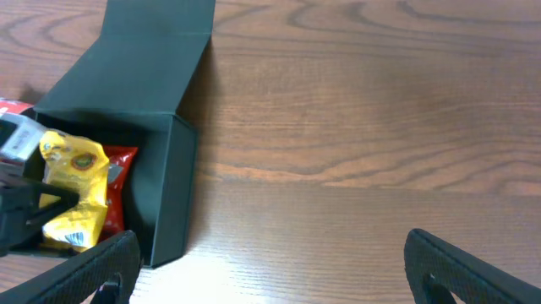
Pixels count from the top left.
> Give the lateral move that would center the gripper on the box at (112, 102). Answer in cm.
20.4 to the left
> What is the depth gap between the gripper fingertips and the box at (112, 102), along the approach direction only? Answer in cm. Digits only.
27.4
